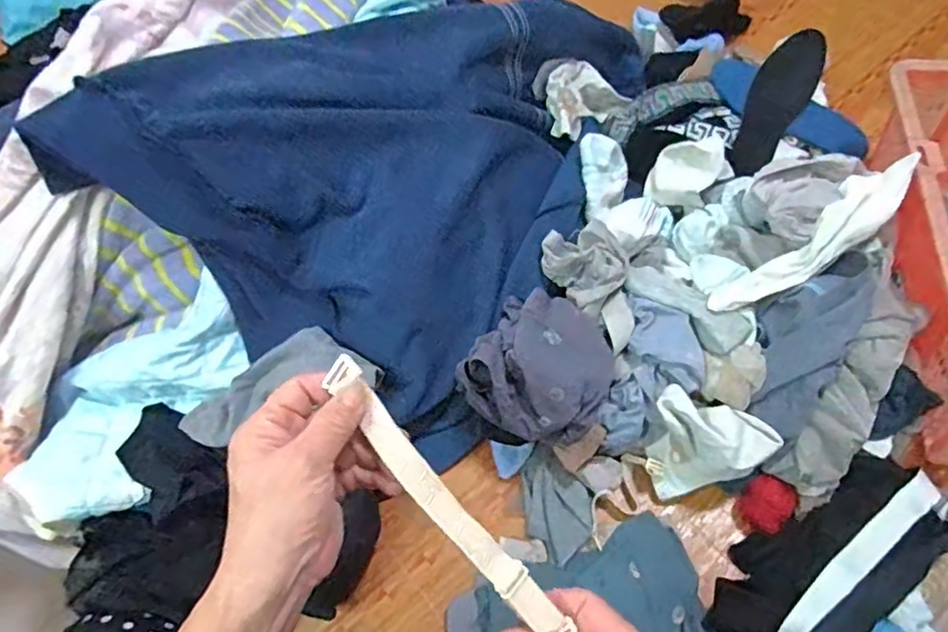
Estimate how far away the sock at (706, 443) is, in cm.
60.3
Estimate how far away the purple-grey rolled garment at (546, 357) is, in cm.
60.5
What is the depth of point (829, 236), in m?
0.59
